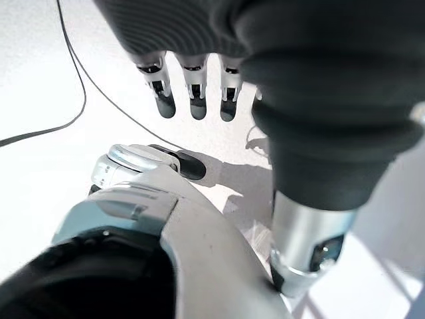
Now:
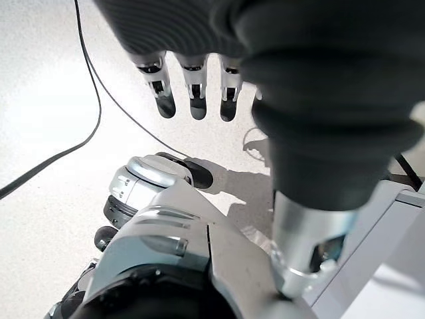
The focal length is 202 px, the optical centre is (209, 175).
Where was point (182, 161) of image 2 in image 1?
[174, 153]
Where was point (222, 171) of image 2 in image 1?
[215, 162]
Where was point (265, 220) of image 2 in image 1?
[262, 211]
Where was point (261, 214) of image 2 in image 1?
[261, 207]
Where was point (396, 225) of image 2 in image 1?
[396, 207]
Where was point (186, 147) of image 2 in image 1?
[177, 139]
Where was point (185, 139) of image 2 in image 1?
[176, 132]
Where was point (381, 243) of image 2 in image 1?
[381, 226]
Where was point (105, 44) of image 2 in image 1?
[88, 38]
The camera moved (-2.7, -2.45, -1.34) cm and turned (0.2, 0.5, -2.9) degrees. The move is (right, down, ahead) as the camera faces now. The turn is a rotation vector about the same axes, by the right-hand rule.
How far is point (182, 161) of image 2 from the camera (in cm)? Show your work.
Match in image 1: (174, 153)
Lens distortion: small
With the camera's turn undone = (174, 153) rotated by (-0.2, -0.5, 2.9) degrees = (173, 152)
Shift in x = 173 - 182 = -9 px, too small to triangulate
Estimated depth: about 66.4 cm
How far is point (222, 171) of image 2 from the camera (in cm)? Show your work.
Match in image 1: (215, 162)
Lens distortion: small
With the camera's turn undone = (215, 162) rotated by (-0.2, -0.5, 2.9) degrees = (214, 163)
Shift in x = 214 - 222 = -8 px, too small to triangulate
Estimated depth: about 71.3 cm
